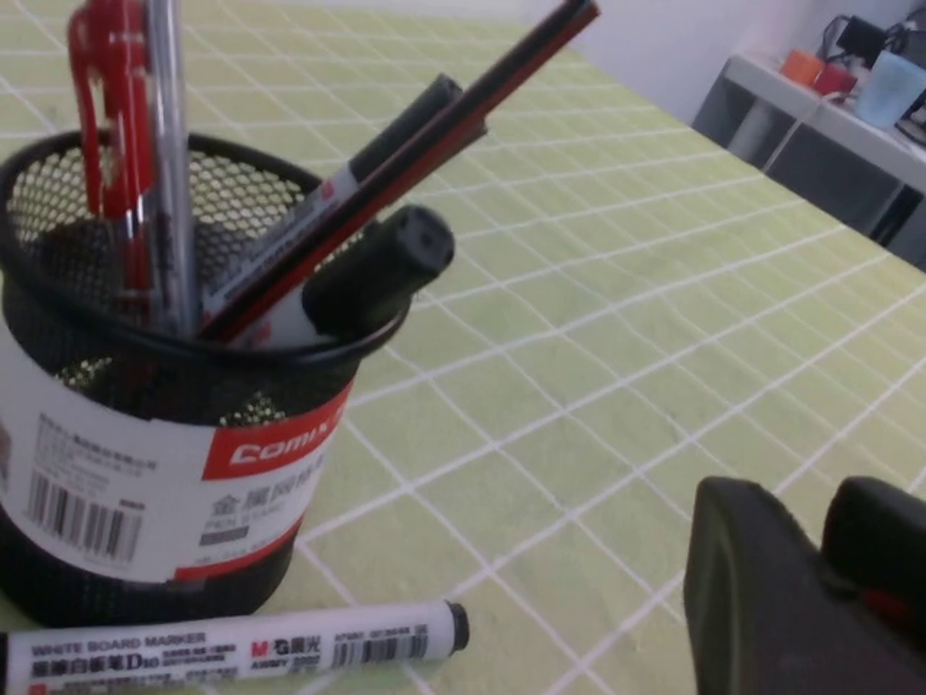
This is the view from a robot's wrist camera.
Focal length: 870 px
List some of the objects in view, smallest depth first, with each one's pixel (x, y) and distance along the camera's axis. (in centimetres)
- black mesh pen holder: [146, 477]; 18.5 cm
- red pen: [106, 38]; 19.6 cm
- white whiteboard marker: [107, 659]; 20.2 cm
- clear plastic pen: [177, 268]; 21.5 cm
- light blue container: [893, 84]; 120.8 cm
- orange object: [832, 78]; 126.4 cm
- orange object: [800, 67]; 127.7 cm

